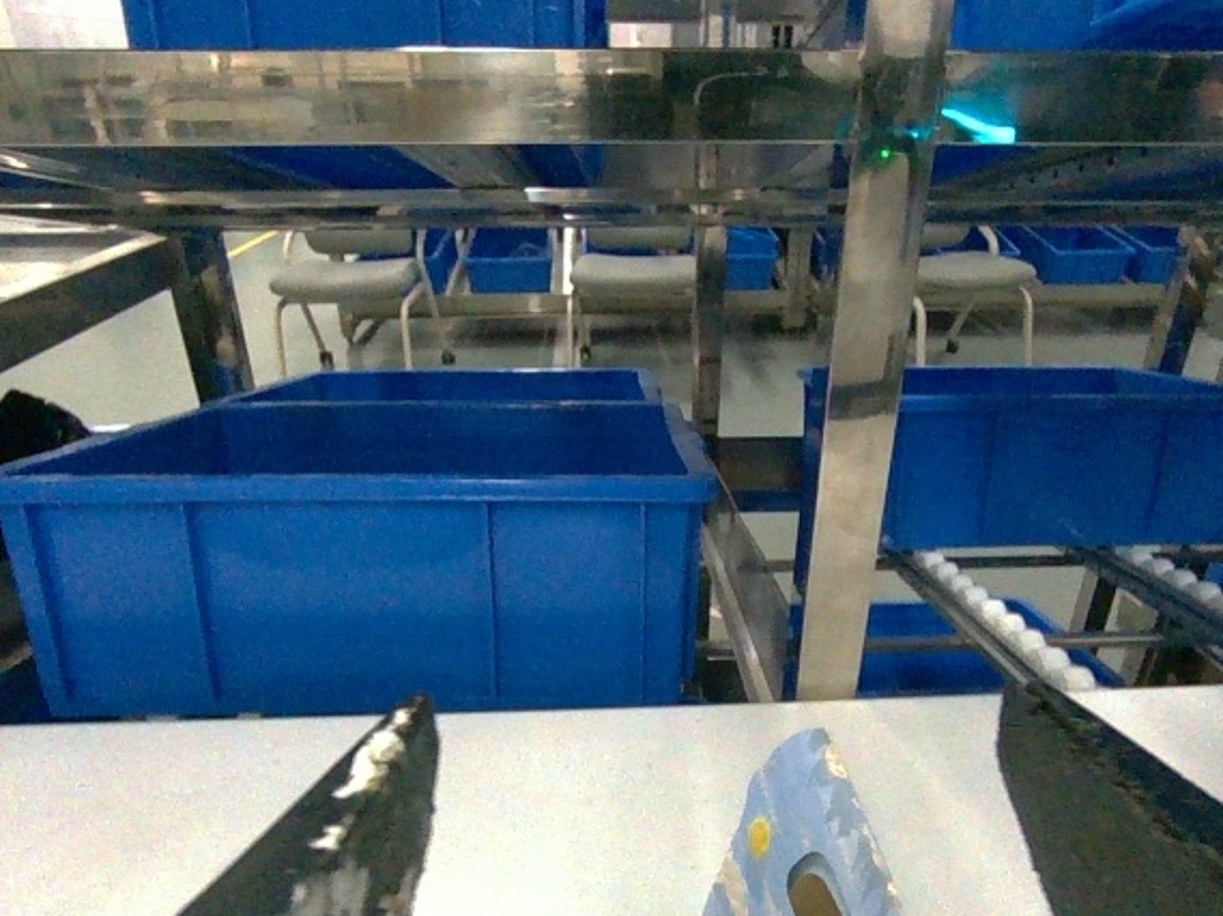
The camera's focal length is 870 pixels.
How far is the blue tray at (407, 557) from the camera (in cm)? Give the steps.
Actual span: about 44.0 cm
Endpoints: (12, 563), (698, 553)
Apparent span = sqrt((698 - 12)^2 + (563 - 553)^2) = 686 px
Distance = focal length * actual span / apparent span = 870 * 44.0 / 686 = 55.8 cm
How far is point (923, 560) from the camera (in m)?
0.94
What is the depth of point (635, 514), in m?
0.55
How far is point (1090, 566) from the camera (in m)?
1.01
